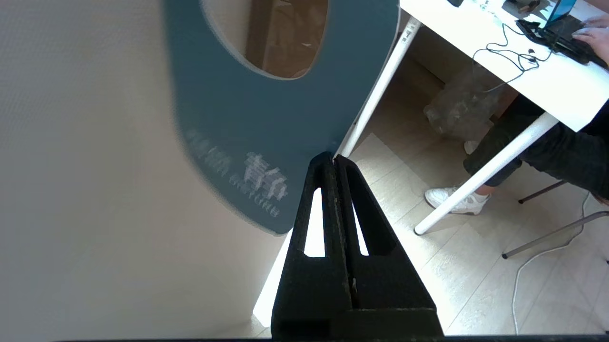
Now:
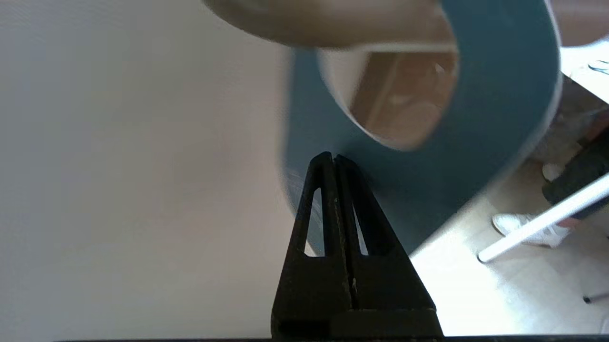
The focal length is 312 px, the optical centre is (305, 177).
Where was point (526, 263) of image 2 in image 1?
[455, 231]
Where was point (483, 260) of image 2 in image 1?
[419, 233]
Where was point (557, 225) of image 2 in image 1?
[477, 193]
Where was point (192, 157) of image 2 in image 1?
[78, 136]
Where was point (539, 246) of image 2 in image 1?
[465, 214]
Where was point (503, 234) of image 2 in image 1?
[434, 207]
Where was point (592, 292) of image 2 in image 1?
[508, 249]
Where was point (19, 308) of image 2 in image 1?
out of view
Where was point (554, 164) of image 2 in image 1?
[473, 140]
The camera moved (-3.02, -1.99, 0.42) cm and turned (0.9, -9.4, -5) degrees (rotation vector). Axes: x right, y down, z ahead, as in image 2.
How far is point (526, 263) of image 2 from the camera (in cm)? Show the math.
In image 1: (455, 231)
Lens distortion: small
Corrected for the turn = (455, 231) rotated by (-0.9, 9.4, 5) degrees = (518, 258)
Disparity in x = 518 - 526 = -8 px, too small to triangulate
Estimated depth ~ 127.2 cm
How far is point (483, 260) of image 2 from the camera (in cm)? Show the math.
In image 1: (419, 233)
Lens distortion: small
Corrected for the turn = (419, 233) rotated by (-0.9, 9.4, 5) degrees = (476, 256)
Disparity in x = 476 - 483 = -7 px, too small to triangulate
Estimated depth ~ 123.0 cm
